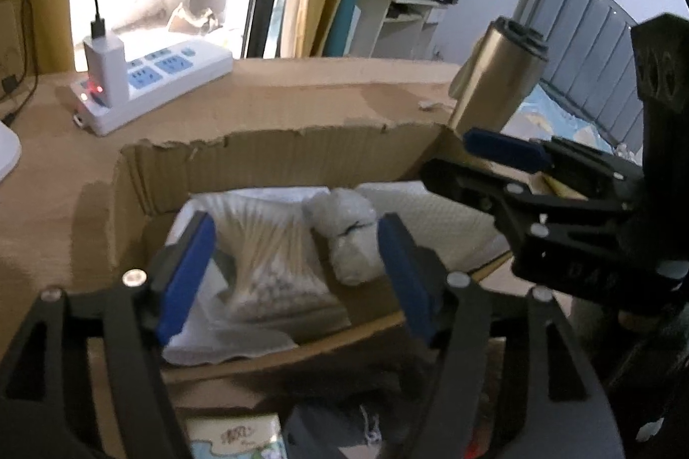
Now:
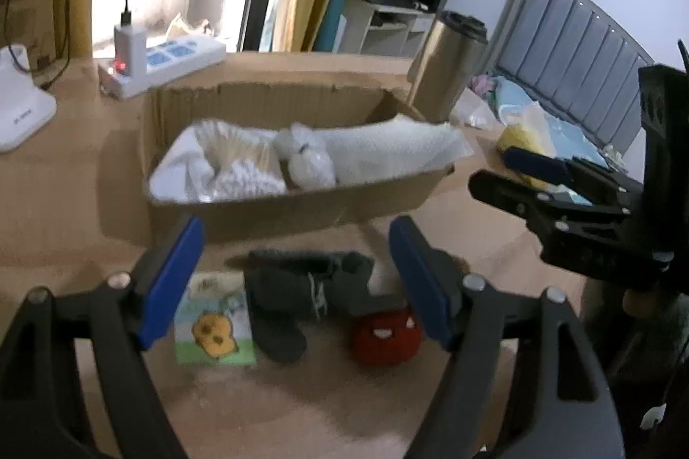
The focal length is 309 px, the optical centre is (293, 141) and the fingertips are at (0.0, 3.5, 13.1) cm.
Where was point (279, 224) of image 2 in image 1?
[321, 350]
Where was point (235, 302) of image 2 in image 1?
[271, 454]
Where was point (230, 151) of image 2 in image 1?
[248, 248]
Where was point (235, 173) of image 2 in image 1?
[259, 288]
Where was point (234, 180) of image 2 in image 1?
[258, 299]
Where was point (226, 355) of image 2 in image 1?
out of view
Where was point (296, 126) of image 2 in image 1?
[341, 196]
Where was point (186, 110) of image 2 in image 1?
[180, 172]
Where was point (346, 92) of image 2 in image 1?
[398, 132]
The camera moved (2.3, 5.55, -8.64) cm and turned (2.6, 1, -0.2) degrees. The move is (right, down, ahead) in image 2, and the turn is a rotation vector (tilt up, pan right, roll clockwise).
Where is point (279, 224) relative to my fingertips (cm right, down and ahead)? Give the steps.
Match in image 1: (321, 350)
Lens distortion: too large to triangulate
Estimated depth: about 22.2 cm
Right of the camera: about -1.0 cm
Down from the camera: about 6.2 cm
From the fingertips = (right, down, depth) - fingertips = (-1.0, 6.2, 22.2) - (0.0, 3.5, 13.1) = (-1.0, 2.7, 9.1) cm
Would the fingertips close on that exact spot? no
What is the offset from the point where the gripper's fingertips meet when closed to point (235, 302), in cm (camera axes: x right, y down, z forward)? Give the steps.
Match in image 1: (271, 454)
Lens distortion: too large to triangulate
Estimated depth: about 16.8 cm
Right of the camera: about -3.5 cm
Down from the camera: about 9.9 cm
From the fingertips = (right, down, depth) - fingertips = (-3.5, 9.9, 16.8) - (0.0, 3.5, 13.1) = (-3.5, 6.4, 3.7) cm
Would the fingertips close on that exact spot? no
